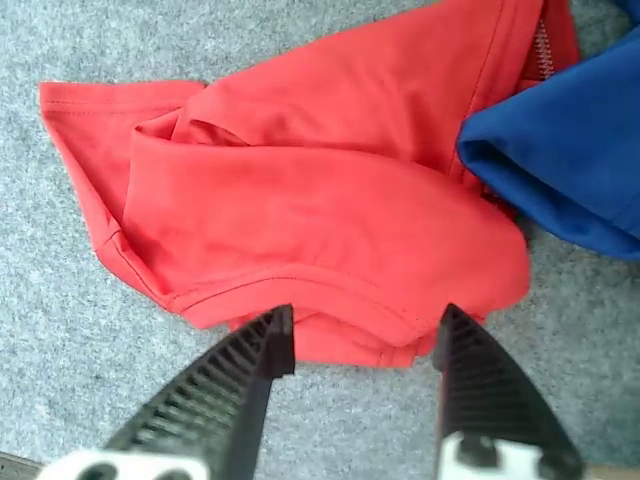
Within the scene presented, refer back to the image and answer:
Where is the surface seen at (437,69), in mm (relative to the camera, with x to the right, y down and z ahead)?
(56, -81, 215)

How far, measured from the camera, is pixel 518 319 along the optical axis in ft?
0.78

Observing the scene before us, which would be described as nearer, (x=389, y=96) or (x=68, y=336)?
(x=389, y=96)

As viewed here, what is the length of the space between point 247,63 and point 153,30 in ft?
0.20

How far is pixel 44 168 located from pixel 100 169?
0.152ft

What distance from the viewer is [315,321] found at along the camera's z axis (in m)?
0.25

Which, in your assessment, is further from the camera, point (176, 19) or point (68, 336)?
point (68, 336)

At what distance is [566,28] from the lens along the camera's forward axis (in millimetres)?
206

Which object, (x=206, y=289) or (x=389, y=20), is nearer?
(x=389, y=20)

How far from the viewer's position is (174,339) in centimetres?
28.5

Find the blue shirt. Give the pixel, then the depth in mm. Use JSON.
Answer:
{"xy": [570, 139], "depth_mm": 175}

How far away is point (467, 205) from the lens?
0.20 m

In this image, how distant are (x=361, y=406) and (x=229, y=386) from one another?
185mm

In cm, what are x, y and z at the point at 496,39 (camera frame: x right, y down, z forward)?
(8.1, -9.2, 20.6)

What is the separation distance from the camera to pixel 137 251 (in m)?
0.27

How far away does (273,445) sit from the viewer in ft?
0.91

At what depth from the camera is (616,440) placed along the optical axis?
0.767 ft

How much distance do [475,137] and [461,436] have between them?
0.14 metres

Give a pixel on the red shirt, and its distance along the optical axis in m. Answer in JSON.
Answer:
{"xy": [330, 199], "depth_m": 0.218}
